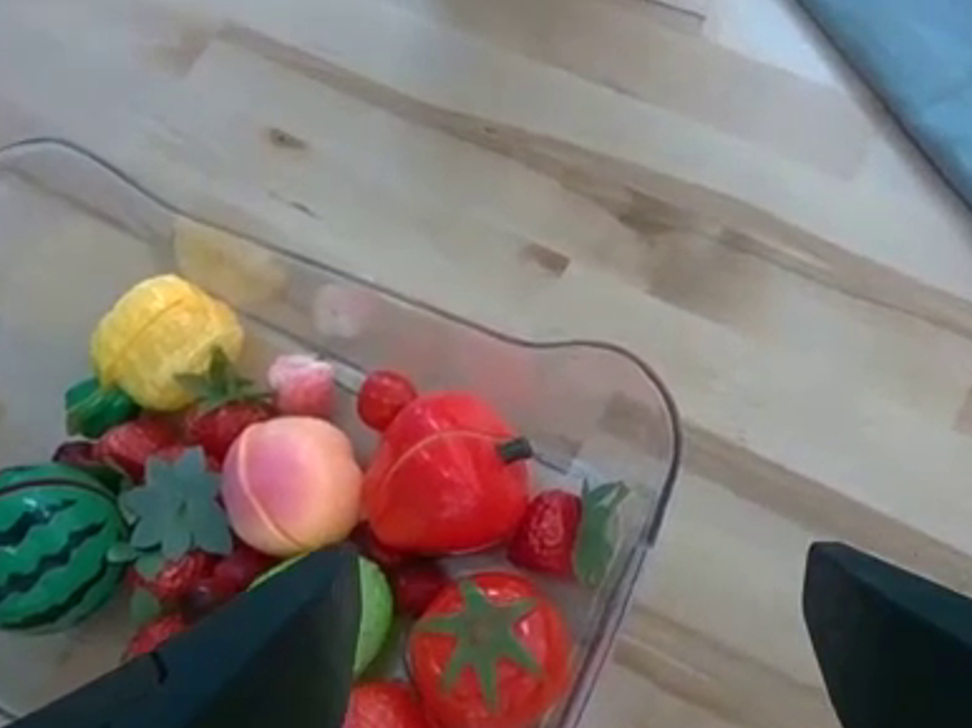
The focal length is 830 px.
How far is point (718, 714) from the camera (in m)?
0.30
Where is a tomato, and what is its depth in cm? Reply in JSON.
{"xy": [489, 641], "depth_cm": 26.8}
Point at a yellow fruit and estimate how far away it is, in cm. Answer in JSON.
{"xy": [169, 323], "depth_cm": 32.0}
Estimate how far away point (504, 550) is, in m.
0.31
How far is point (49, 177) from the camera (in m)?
0.40
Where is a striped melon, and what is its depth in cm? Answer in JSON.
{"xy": [36, 530], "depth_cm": 28.3}
